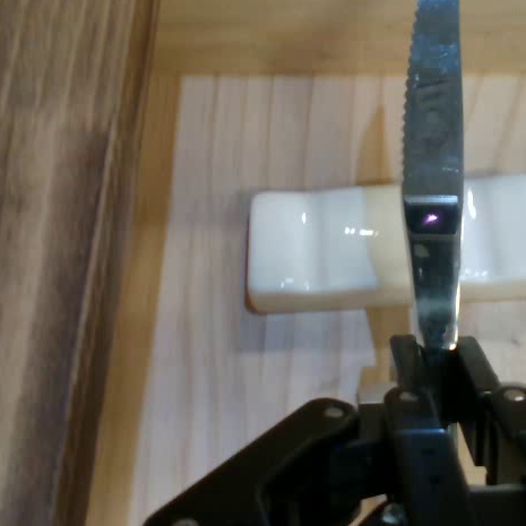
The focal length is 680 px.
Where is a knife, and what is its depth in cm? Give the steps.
Pixel: (433, 91)
Edges: (404, 167), (463, 169)
Size in the image = √((463 − 404)² + (169 − 167)²) = 59 px
Actual size ≈ 1.3 cm
Distance from the camera = focal length × actual size ÷ size in the image = 680 × 1.3 ÷ 59 = 15.0 cm
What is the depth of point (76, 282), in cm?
14.8
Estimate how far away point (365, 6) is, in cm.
24.3
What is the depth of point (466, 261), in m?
0.235
